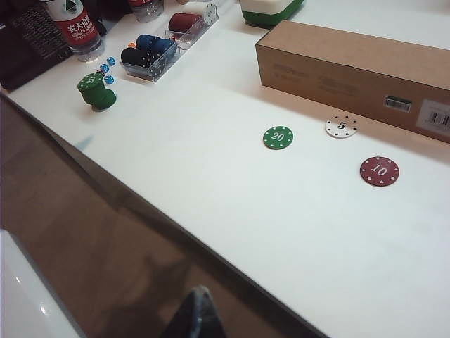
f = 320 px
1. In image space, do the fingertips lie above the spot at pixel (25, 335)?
yes
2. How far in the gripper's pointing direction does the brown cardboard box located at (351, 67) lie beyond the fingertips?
approx. 31.1 centimeters
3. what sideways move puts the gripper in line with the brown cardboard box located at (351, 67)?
14.2 centimeters right
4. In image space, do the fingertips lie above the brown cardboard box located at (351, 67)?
no
